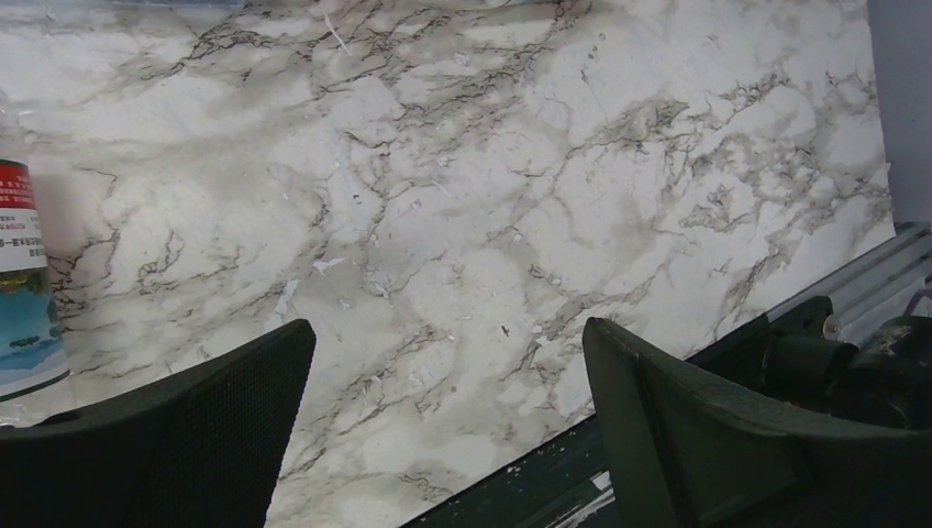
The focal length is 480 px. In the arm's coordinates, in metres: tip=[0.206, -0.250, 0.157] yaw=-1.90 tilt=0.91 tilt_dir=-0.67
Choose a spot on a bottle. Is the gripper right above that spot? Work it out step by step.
Bottle: at (43, 360)
Going straight down, the gripper lands at: (354, 292)
Error right in the picture: about -0.134 m
Error up in the picture: about -0.020 m
Picture right, in the arm's axes = (cos(yaw), sin(yaw)) = (cos(-1.90), sin(-1.90)) = (-0.323, -0.946)
Picture up, in the arm's axes = (-sin(yaw), cos(yaw)) = (0.946, -0.323)
Move = error right * picture right + error up * picture up = -0.134 * (-0.323, -0.946) + (-0.020) * (0.946, -0.323) = (0.024, 0.133) m
Target = tip + move = (0.206, -0.250) + (0.024, 0.133) = (0.230, -0.117) m
Length of the move = sqrt(0.024^2 + 0.133^2) = 0.135 m
Lined up (within 0.02 m)? 0.135 >= 0.02, so no
